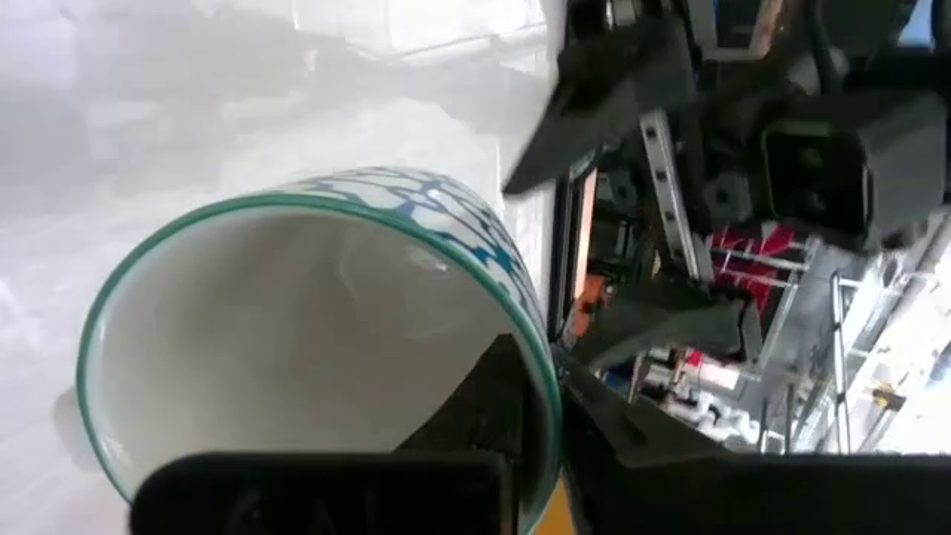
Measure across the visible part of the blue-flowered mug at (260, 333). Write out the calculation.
Physical span ≈ 8.4 cm
Edges: (87, 319), (548, 357)
Span in pixels = √((548 − 87)² + (357 − 319)²) = 463 px
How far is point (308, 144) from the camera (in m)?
0.28
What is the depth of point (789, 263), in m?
4.25
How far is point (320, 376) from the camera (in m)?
0.14
